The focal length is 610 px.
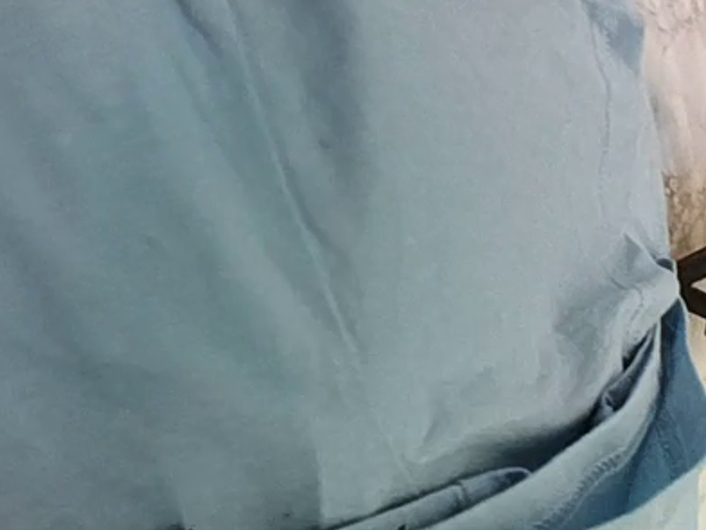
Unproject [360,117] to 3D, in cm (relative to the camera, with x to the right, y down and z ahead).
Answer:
(0.2, -2.9, 11.9)

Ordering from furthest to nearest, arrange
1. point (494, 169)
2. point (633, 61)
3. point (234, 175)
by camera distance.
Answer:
point (633, 61) > point (494, 169) > point (234, 175)

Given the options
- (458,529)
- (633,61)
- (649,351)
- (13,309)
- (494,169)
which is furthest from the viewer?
(633,61)

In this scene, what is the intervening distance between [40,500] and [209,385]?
34 mm

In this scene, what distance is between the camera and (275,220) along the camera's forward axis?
10.4cm

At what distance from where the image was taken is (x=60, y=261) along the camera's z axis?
8.0 cm

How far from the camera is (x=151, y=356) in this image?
90 millimetres

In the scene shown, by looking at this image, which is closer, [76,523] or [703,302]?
[76,523]

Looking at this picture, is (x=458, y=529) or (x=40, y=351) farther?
(x=458, y=529)

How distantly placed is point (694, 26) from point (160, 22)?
388 millimetres

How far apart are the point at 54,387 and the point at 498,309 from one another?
106 millimetres

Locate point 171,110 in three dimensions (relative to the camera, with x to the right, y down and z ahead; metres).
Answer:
(-0.029, -0.025, 0.092)

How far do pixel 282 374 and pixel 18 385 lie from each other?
4.5cm

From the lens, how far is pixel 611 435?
0.539 ft

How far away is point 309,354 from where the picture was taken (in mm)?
108

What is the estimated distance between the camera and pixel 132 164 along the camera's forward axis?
0.087 metres

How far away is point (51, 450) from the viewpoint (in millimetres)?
81

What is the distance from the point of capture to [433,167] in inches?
5.40

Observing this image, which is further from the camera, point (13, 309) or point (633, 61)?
point (633, 61)

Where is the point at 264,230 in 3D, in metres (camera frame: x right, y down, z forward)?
(-0.015, -0.006, 0.102)

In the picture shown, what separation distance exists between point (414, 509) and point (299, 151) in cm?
7.8

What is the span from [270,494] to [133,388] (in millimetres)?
33

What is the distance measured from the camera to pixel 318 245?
4.36 inches
